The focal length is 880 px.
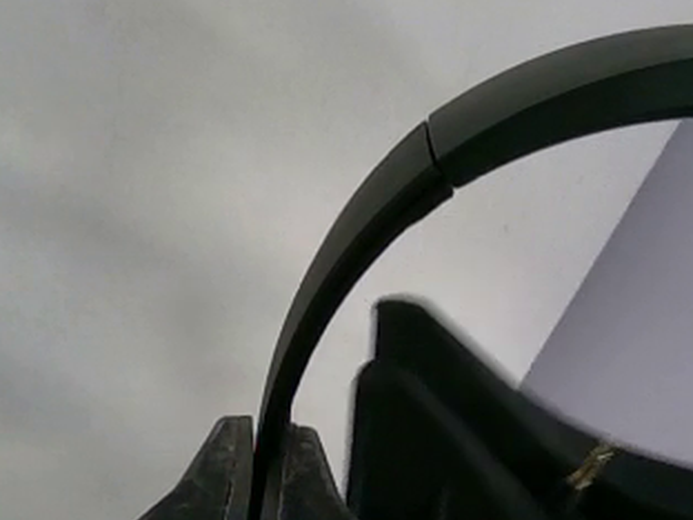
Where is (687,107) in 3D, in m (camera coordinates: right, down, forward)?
(0.038, -0.017, 0.100)

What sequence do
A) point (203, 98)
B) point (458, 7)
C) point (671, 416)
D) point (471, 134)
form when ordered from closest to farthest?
point (471, 134), point (203, 98), point (458, 7), point (671, 416)

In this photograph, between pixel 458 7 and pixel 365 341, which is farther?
pixel 365 341

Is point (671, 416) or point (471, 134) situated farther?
point (671, 416)

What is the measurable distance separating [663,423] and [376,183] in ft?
2.29

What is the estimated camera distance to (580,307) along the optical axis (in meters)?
0.80

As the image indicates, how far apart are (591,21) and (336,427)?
0.28 meters

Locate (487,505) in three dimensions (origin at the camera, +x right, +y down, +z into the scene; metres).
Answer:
(0.034, 0.059, 0.205)

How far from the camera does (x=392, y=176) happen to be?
0.370 feet

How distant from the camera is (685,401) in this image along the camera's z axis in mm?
742

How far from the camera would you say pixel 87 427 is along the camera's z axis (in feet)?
1.15

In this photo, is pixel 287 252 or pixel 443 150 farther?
pixel 287 252

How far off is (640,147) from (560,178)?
0.13 metres

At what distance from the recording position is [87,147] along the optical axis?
29.3 centimetres

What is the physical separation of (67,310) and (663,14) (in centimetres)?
46.5

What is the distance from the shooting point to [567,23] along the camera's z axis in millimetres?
514

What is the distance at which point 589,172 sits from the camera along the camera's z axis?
639 millimetres

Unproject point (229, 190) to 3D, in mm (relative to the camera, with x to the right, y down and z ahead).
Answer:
(-47, -28, 356)

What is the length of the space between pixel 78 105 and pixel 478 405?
0.16 meters

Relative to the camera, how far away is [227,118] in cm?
33.9

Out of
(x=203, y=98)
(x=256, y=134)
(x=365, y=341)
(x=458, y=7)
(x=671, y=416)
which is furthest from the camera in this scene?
(x=671, y=416)

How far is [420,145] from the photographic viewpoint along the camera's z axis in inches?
4.39

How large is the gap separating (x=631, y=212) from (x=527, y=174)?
28.4cm
